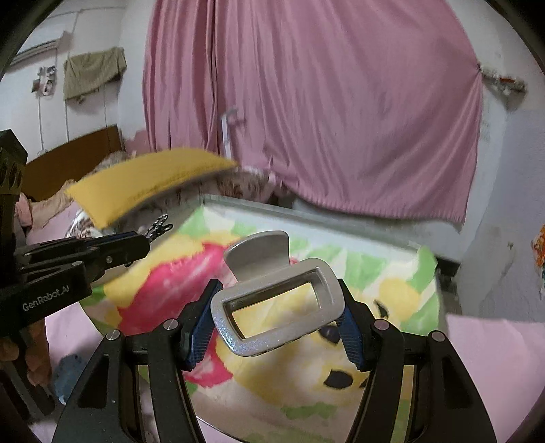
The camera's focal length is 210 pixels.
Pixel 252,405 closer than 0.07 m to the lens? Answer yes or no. No
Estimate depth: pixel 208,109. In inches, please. Roughly 47.4 in
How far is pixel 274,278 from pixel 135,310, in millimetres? Roughly 167 mm
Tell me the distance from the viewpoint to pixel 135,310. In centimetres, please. Roughly 16.7 cm
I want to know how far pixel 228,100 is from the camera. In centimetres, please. Roughly 116.2 cm
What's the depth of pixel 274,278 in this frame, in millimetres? Roughly 98 mm
